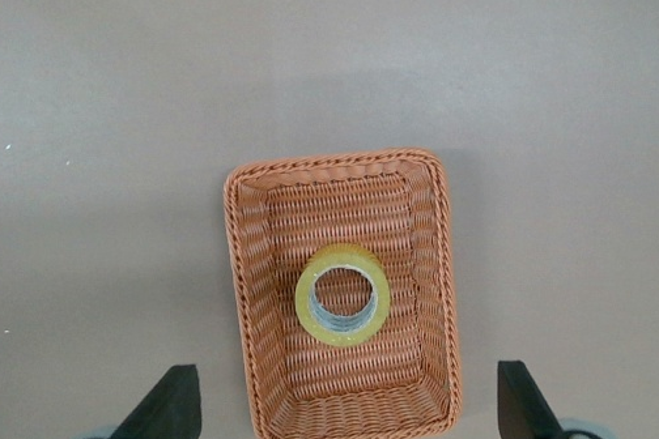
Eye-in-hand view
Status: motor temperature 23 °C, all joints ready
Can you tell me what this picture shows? It shows a roll of yellowish tape lying in a brownish-orange woven basket on a plain grey surface, with dark gripper fingers at the bottom edge.
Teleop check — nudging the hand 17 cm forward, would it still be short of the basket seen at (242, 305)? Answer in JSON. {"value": true}
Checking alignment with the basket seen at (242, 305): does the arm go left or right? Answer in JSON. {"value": "left"}
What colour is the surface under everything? The surface is grey.
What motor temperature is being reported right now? The motor temperature is reported as 23 °C.
